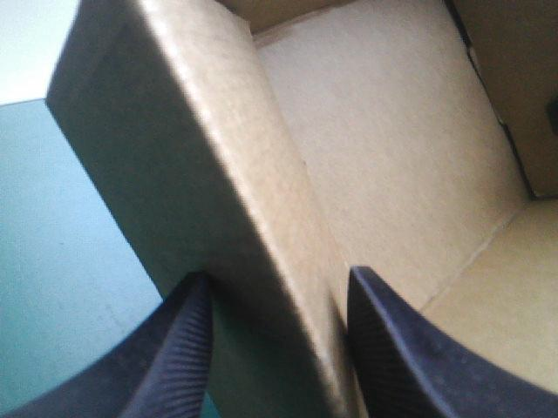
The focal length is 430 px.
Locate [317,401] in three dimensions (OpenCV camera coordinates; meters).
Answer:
(0.011, 0.054, 0.109)

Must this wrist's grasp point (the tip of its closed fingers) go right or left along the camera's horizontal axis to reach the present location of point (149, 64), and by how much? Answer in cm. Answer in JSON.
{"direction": "left", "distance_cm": 2.9}

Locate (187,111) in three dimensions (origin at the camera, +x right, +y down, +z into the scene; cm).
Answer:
(-1.9, -1.6, 9.3)

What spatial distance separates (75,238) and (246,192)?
355 millimetres

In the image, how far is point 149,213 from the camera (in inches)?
4.97

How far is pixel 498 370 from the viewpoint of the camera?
0.227 ft

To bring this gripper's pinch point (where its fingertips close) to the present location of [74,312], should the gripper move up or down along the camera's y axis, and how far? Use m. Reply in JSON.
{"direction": "down", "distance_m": 0.073}

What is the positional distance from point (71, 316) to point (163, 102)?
32.6 cm

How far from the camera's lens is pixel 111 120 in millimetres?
115

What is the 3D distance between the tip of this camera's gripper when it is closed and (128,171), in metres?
0.056

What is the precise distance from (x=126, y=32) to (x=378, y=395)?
0.095 meters

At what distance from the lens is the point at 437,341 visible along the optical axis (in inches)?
3.11

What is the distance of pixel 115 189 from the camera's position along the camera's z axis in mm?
133

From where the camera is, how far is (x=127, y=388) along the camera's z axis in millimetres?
67

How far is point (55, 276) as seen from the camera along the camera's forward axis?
1.233ft

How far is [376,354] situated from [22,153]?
44.3 centimetres

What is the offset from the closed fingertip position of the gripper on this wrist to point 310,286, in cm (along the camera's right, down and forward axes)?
(0.8, -0.5, -0.5)

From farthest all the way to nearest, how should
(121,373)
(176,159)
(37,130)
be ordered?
1. (37,130)
2. (176,159)
3. (121,373)

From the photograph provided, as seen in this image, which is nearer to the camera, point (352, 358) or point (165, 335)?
point (165, 335)

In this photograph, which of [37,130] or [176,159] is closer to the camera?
[176,159]

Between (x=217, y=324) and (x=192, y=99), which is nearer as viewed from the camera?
(x=192, y=99)

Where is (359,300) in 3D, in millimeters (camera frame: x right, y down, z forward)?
(20, 27, 103)

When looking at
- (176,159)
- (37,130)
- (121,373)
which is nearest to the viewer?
(121,373)

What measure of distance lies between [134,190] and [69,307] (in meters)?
0.291

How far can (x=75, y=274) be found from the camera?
14.99 inches

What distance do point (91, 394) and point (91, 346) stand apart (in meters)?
0.326

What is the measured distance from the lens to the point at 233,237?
0.339 ft
